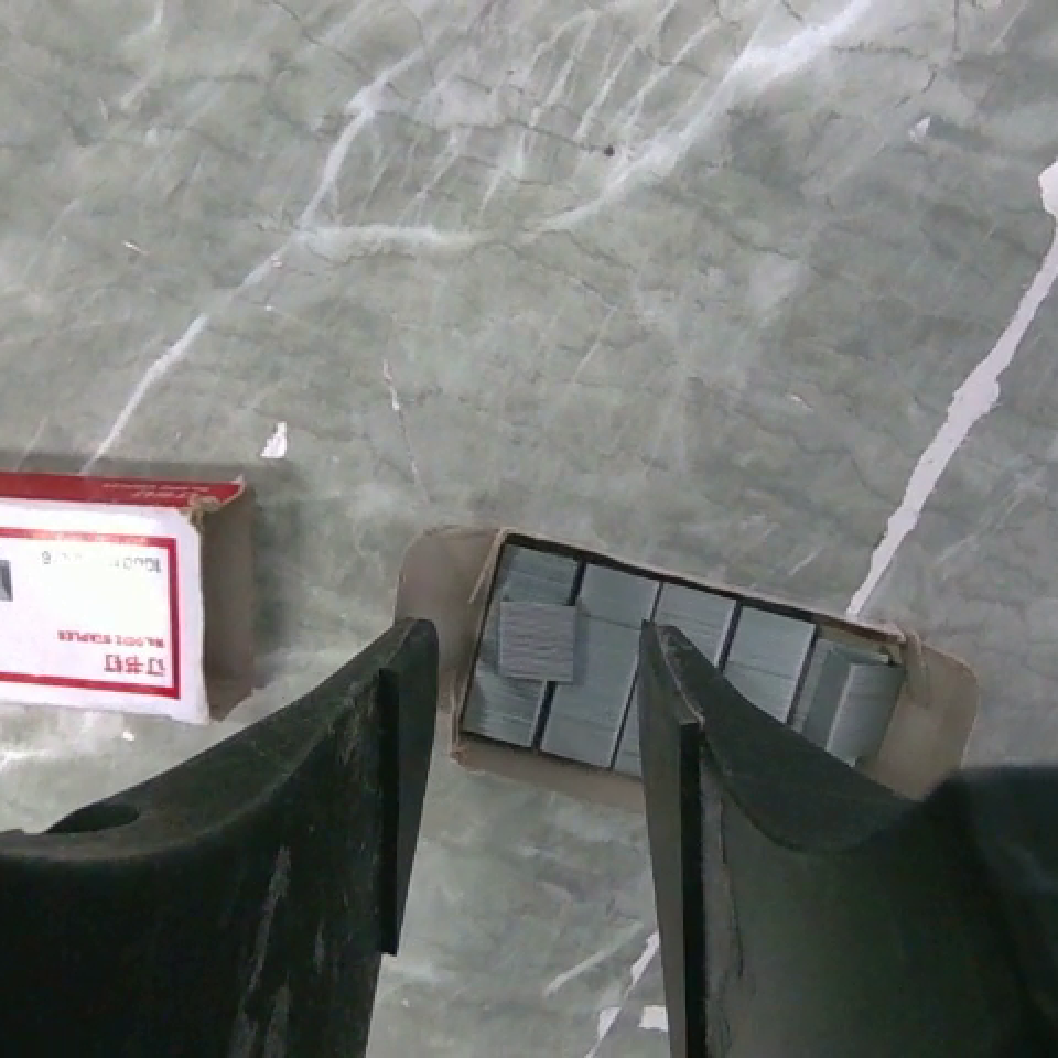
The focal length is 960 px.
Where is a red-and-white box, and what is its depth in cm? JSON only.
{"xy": [45, 589], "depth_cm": 15.6}
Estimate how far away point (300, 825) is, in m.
0.081
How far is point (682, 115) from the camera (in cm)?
14.8
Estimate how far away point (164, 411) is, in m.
0.165
